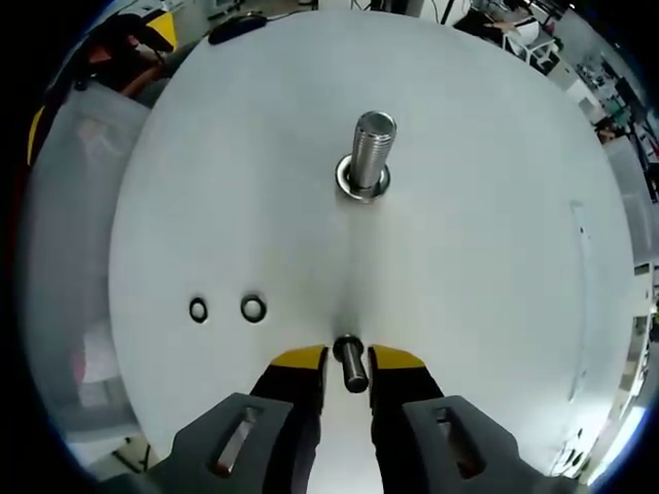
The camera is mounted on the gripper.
Estimate the distance from the camera to the surface at (429, 296). Roughly is fine. Say it as you would aloud.
Fourteen centimetres

For this image, determine the depth of the surface at (499, 293). Roughly is fine. Say it as you would aloud.
Fourteen centimetres

The surface at (326, 296) — depth? Roughly is fine. Say it as you would aloud.
Fourteen centimetres

Depth to the surface at (460, 240), please. Roughly is fine. Say it as you would aloud.
Fourteen centimetres

At what distance from the camera does the surface at (382, 302) appear? Roughly is fine. Say it as you would aloud.
Fourteen centimetres

Work out how far the surface at (213, 122) is from the camera's viewpoint. Roughly is fine. Say it as you would aloud.
Sixteen centimetres

what depth is the surface at (243, 248) at
Roughly is fine. Say it as you would aloud.
Fourteen centimetres

distance from the surface at (382, 302) to the surface at (429, 296)? Roughly is fine. Say it as you would aloud.
Three centimetres

